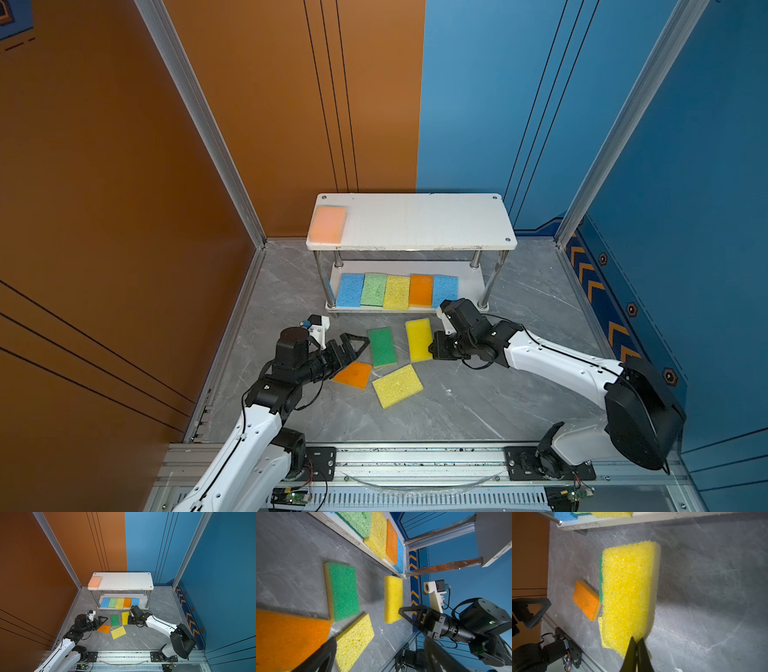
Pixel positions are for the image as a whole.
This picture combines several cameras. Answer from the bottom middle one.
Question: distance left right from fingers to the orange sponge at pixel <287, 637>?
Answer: Left by 12.8 centimeters.

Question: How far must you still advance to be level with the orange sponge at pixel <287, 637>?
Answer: About 2.4 centimeters.

